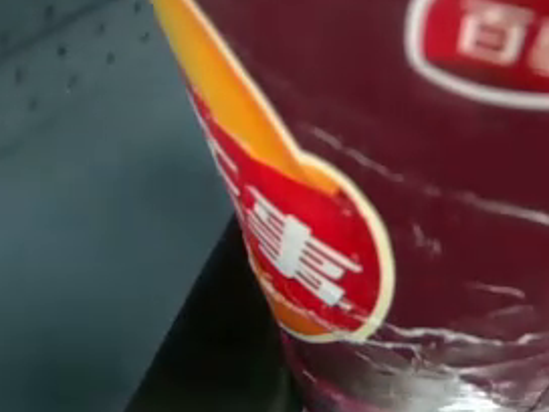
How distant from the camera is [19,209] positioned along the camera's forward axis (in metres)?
0.320

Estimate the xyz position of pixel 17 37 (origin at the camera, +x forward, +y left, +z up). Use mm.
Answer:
(312, 113, 75)

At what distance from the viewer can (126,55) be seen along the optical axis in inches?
14.65

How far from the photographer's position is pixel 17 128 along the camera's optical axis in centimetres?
34.6

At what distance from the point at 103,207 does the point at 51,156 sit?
0.125ft

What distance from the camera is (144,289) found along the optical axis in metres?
0.312

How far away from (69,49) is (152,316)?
0.138 m

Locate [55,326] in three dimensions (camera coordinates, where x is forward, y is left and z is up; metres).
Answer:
(0.297, 0.091, -0.051)

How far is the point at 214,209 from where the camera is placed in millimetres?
339

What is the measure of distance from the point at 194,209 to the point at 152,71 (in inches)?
3.52

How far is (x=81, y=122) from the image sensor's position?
352mm

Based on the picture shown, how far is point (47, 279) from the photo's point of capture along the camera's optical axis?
0.306 m

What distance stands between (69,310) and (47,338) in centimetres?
1.4

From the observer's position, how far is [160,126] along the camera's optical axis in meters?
0.356
